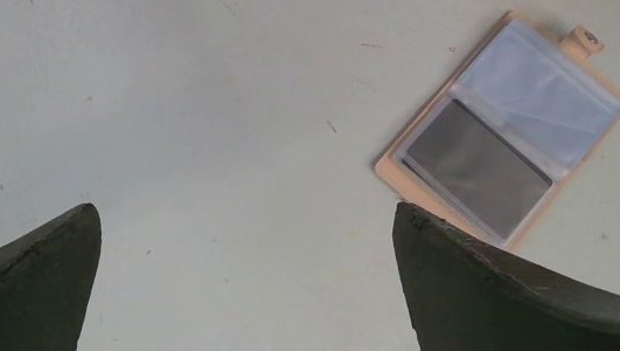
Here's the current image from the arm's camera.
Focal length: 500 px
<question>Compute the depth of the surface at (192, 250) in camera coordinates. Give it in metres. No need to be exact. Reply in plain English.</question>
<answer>Depth: 0.34 meters.</answer>
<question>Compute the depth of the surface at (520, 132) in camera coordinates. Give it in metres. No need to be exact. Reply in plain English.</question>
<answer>Depth: 0.36 meters.</answer>
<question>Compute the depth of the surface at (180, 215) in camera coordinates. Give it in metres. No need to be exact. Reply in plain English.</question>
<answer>Depth: 0.34 meters.</answer>
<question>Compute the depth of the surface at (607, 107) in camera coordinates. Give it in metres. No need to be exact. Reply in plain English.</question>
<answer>Depth: 0.37 meters.</answer>
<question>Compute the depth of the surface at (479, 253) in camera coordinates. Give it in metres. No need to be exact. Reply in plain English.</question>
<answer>Depth: 0.11 meters.</answer>
